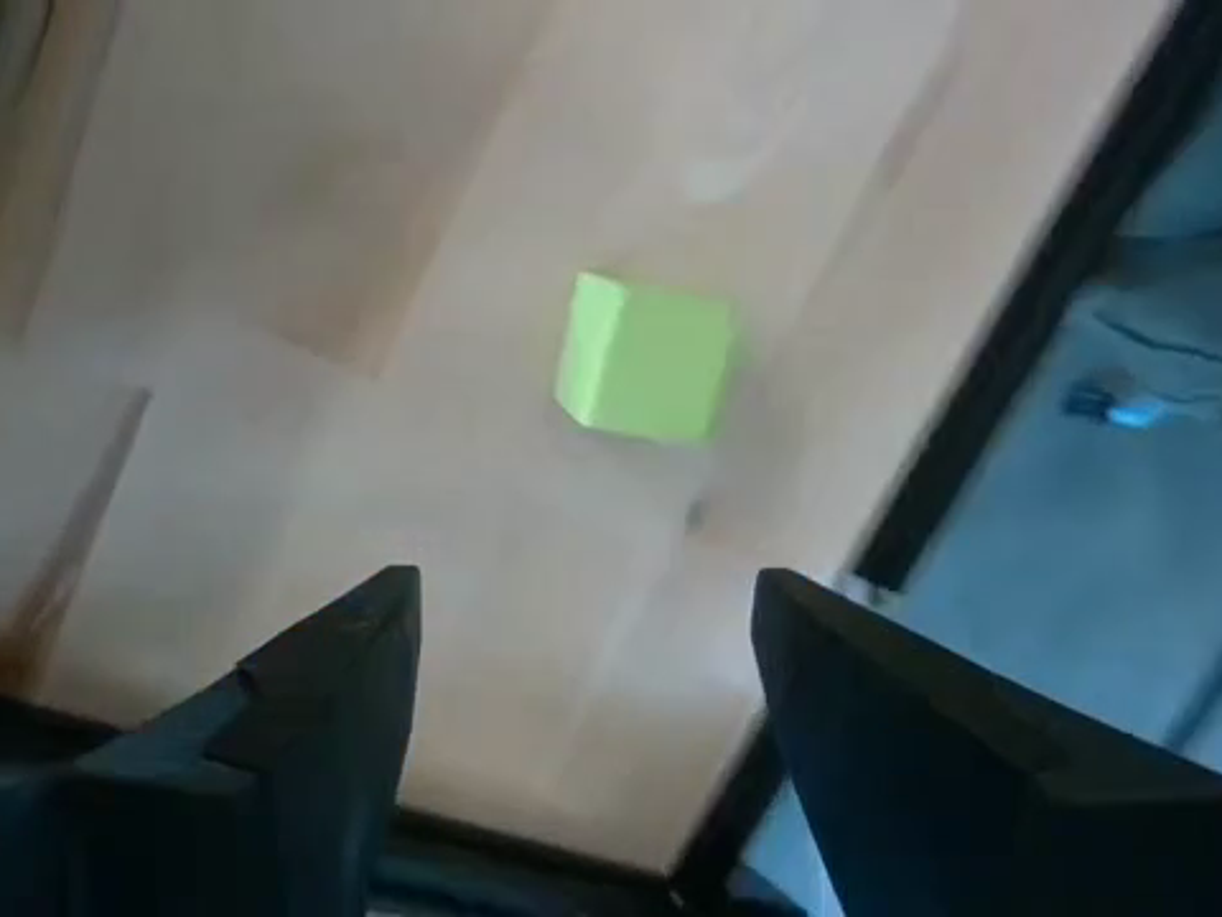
Please work out how wide the yellow-green cube at (647, 362) is. Use cm. Answer: 3.9 centimeters
Which of the two, the yellow-green cube at (647, 362) or the dark frame rail at (1032, 281), is further from the camera? Answer: the dark frame rail
